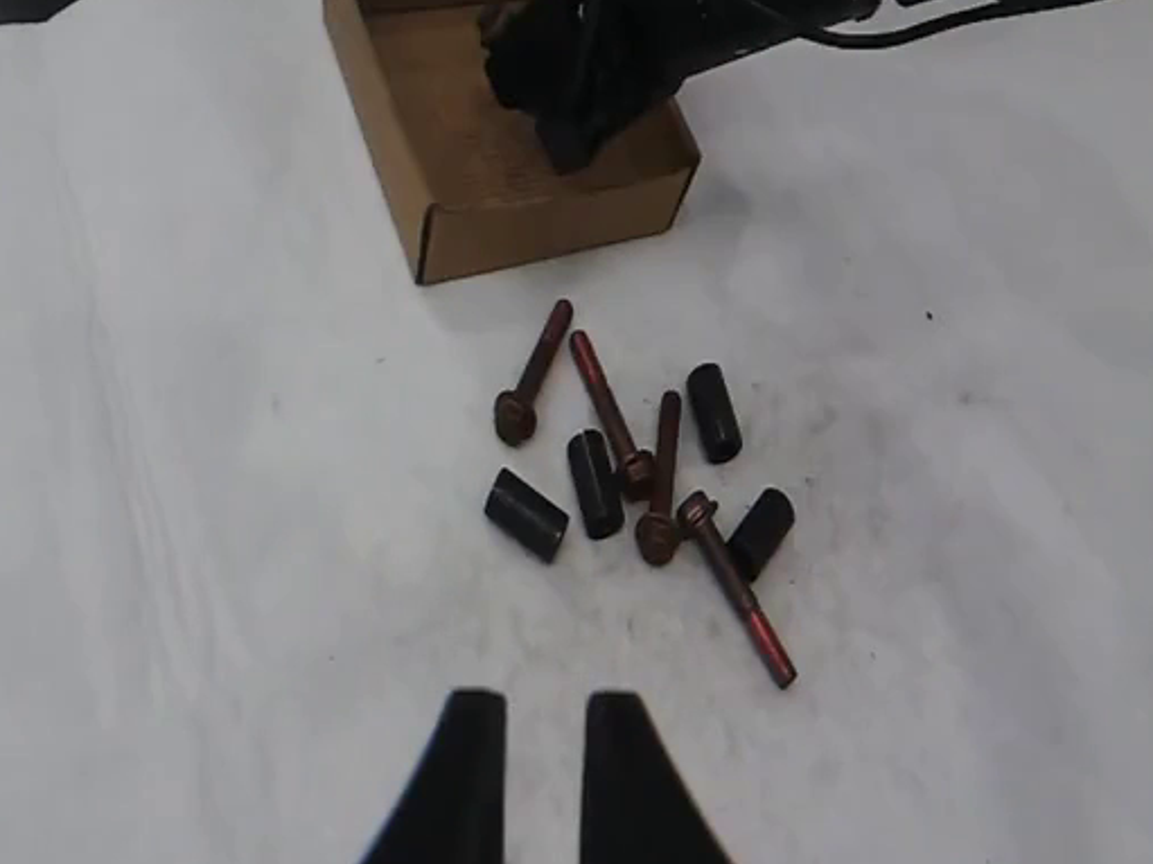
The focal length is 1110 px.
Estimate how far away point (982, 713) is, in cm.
40.3
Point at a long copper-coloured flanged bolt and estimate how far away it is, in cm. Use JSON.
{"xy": [698, 513], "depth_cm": 40.6}
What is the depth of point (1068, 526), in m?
0.459
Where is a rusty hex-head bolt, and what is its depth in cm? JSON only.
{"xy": [517, 422], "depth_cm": 41.0}
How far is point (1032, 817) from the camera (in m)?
0.385
